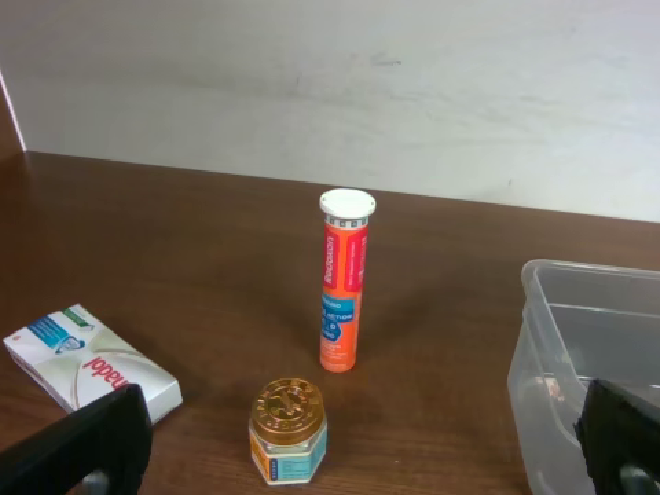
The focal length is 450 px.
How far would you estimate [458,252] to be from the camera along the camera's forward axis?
493 mm

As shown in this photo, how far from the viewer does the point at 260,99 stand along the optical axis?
602mm

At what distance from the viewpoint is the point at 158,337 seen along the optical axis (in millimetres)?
364

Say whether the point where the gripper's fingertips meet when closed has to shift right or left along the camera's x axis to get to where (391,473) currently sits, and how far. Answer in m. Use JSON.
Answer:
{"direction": "right", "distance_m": 0.029}

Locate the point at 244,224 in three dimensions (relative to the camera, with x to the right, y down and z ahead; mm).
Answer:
(-98, -26, 529)

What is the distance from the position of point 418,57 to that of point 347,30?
0.092 meters

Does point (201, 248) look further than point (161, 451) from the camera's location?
Yes

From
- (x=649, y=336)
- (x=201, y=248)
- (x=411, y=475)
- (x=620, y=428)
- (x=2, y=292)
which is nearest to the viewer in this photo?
(x=620, y=428)

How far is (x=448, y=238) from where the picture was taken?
52.1 cm

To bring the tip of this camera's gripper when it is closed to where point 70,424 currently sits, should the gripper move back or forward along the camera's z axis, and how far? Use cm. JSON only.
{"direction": "back", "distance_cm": 1.7}

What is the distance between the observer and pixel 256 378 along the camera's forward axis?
1.081 feet

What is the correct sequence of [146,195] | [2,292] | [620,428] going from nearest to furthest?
1. [620,428]
2. [2,292]
3. [146,195]

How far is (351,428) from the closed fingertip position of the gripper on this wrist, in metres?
0.215

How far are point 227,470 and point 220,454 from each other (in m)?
0.012

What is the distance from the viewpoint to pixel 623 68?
500 mm

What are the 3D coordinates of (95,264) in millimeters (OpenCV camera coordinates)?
(-225, 17, 450)

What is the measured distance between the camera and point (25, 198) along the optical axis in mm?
569

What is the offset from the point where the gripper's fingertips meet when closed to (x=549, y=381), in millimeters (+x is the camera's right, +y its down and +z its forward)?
(111, 39, 137)

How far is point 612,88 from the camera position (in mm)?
512

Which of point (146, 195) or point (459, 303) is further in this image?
point (146, 195)

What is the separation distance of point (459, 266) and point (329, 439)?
0.251 m

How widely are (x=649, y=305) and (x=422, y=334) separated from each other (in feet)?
0.555

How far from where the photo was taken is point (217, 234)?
0.508m

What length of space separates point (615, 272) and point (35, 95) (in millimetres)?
750

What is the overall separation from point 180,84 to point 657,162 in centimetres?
63.8

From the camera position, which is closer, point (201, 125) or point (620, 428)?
point (620, 428)

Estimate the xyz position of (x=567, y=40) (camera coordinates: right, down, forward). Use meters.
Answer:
(0.279, -0.244, 0.498)
